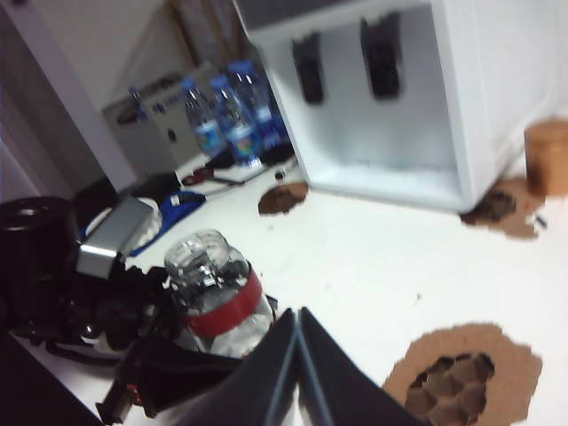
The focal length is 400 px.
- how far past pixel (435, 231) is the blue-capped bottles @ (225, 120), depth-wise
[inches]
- 13.3 inches
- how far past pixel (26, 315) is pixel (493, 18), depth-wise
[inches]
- 2.5 inches
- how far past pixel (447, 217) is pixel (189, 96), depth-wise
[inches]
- 17.6 inches
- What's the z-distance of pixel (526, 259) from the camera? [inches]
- 13.5 inches
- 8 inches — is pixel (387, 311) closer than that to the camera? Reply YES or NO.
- NO
